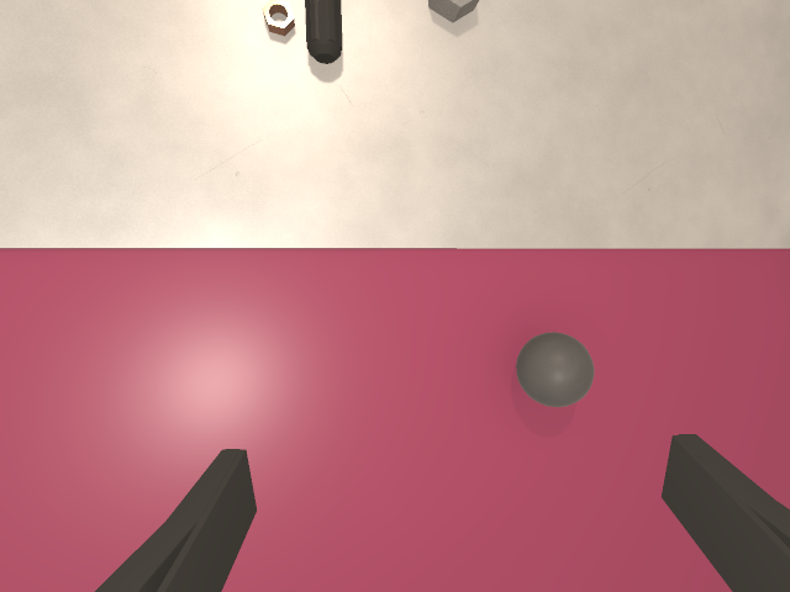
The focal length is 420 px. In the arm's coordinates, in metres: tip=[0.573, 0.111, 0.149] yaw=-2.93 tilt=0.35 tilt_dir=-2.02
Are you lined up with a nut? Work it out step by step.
Nut: pixel (279, 9)
Where the gripper would land: (384, 373)
Error right in the picture ≈ -0.046 m
Error up in the picture ≈ 0.184 m
Picture right, in the arm's axes = (cos(yaw), sin(yaw)) = (cos(-2.93), sin(-2.93)) = (-0.978, -0.210)
Picture up, in the arm's axes = (-sin(yaw), cos(yaw)) = (0.210, -0.978)
Move = error right * picture right + error up * picture up = -0.046 * (-0.978, -0.210) + 0.184 * (0.210, -0.978) = (0.084, -0.170) m
Goal = tip + move = (0.573, 0.111) + (0.084, -0.170) = (0.657, -0.059) m
Distance to move = sqrt(0.084^2 + (-0.170)^2) = 0.190 m
Lined up (within 0.02 m)? 0.190 >= 0.02, so no
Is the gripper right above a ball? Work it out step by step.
Ball: pixel (554, 369)
Where the gripper would land: (384, 373)
Error right in the picture ≈ 0.079 m
Error up in the picture ≈ 0.003 m
Picture right, in the arm's axes = (cos(yaw), sin(yaw)) = (cos(-2.93), sin(-2.93)) = (-0.978, -0.210)
Picture up, in the arm's axes = (-sin(yaw), cos(yaw)) = (0.210, -0.978)
Move = error right * picture right + error up * picture up = 0.079 * (-0.978, -0.210) + 0.003 * (0.210, -0.978) = (-0.077, -0.020) m
Goal = tip + move = (0.573, 0.111) + (-0.077, -0.020) = (0.496, 0.091) m
Distance to move = sqrt((-0.077)^2 + (-0.020)^2) = 0.080 m
Lined up (within 0.02 m)? 0.080 >= 0.02, so no
